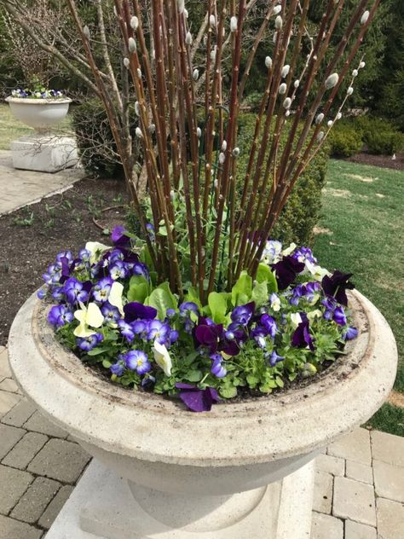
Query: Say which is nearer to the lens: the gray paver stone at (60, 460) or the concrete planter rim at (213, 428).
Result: The concrete planter rim.
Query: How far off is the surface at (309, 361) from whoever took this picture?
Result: 1.68 m.
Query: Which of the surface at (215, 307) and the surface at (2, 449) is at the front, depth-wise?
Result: The surface at (215, 307).
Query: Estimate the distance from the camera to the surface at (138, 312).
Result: 1.65 m.
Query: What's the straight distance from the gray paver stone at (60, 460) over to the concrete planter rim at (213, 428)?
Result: 0.78 m.
